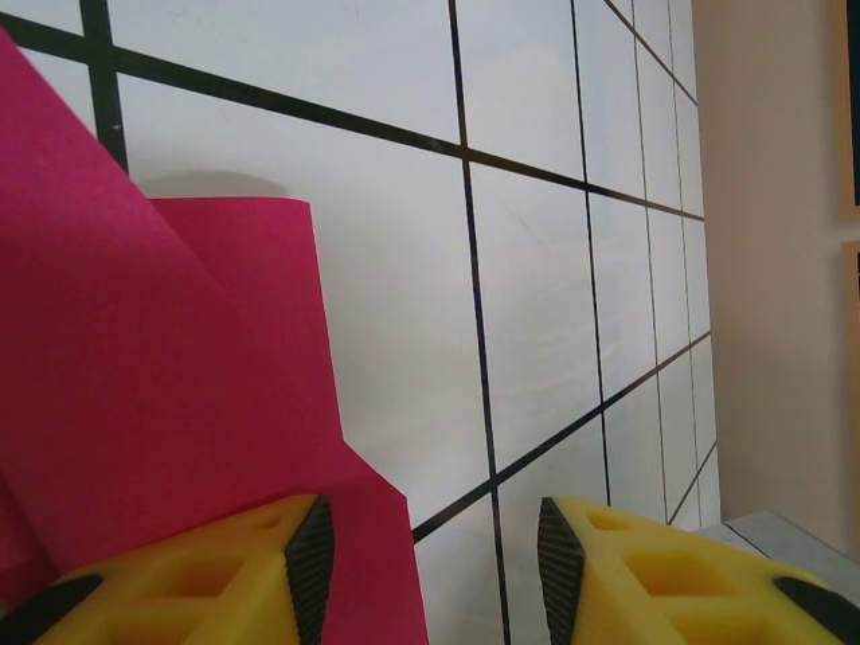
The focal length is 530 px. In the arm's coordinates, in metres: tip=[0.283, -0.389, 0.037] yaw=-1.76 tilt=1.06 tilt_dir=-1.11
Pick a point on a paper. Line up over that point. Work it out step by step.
Paper: at (161, 376)
Where the gripper would land: (359, 504)
Offset right in the picture ≈ -0.039 m
Offset up in the picture ≈ 0.024 m
Picture right, in the arm's axes = (cos(yaw), sin(yaw)) = (cos(-1.76), sin(-1.76)) = (-0.188, -0.982)
Picture up, in the arm's axes = (-sin(yaw), cos(yaw)) = (0.982, -0.188)
Move = offset right × picture right + offset up × picture up = -0.039 × (-0.188, -0.982) + 0.024 × (0.982, -0.188) = (0.031, 0.034) m
Target = tip + move = (0.283, -0.389) + (0.031, 0.034) = (0.314, -0.355) m
Length of the move = √(0.031² + 0.034²) = 0.046 m
Lined up before moving (within 0.02 m)? 0.046 ≥ 0.02, so no
